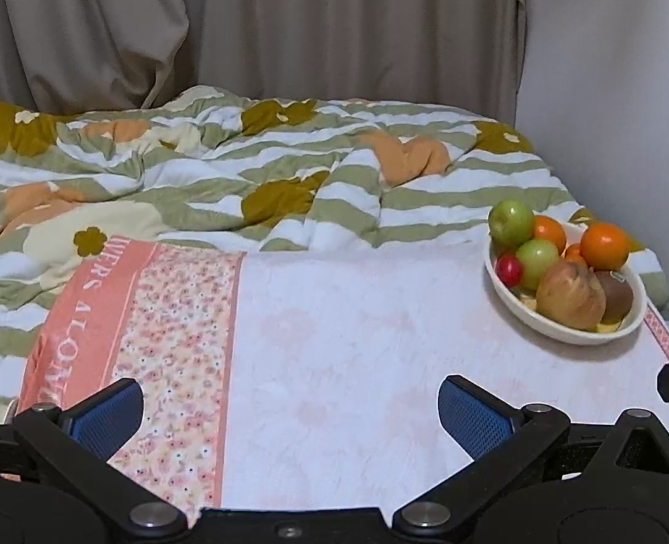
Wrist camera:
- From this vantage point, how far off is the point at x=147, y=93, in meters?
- 1.343 m
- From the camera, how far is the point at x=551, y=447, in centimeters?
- 8.4 cm
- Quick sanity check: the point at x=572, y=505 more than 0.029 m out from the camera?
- yes
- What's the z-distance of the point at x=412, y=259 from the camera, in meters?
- 0.513 m
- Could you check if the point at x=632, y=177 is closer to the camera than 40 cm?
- no
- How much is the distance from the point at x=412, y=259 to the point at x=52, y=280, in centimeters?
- 63.2 cm
